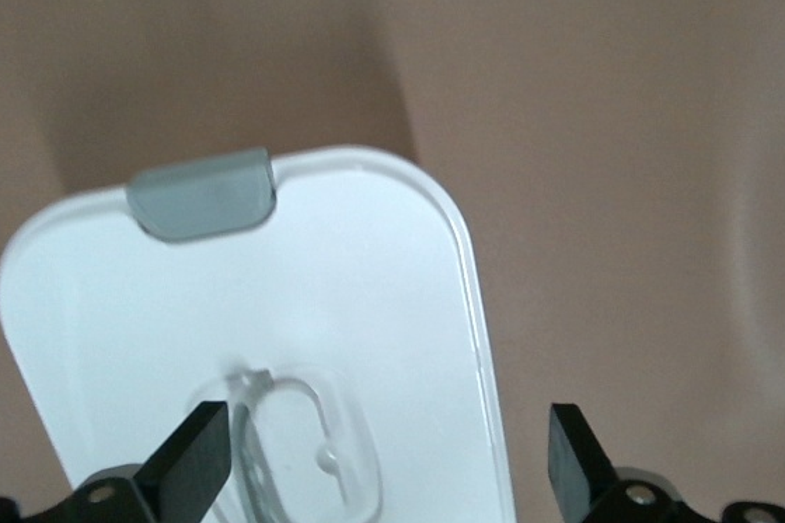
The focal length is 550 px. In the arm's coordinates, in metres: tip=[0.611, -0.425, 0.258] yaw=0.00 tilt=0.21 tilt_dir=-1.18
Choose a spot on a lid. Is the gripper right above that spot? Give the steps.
Lid: pixel (253, 307)
Spot straight below the gripper: (383, 292)
Gap right in the image ~ -0.064 m
Gap up in the image ~ -0.005 m
Image right, in the arm's axes = (cos(yaw), sin(yaw)) = (cos(0.00), sin(0.00)) = (1.000, 0.000)
Image up, in the arm's axes = (-sin(yaw), cos(yaw)) = (0.000, 1.000)
Move = gap right * image right + gap up * image up = -0.064 * (1.000, 0.000) + (-0.005) * (0.000, 1.000) = (-0.064, -0.005) m
Goal = tip + move = (0.611, -0.425) + (-0.064, -0.005) = (0.547, -0.430) m
Distance to move = sqrt((-0.064)**2 + (-0.005)**2) = 0.064 m
Lined up (within 0.02 m)? 0.064 >= 0.02, so no
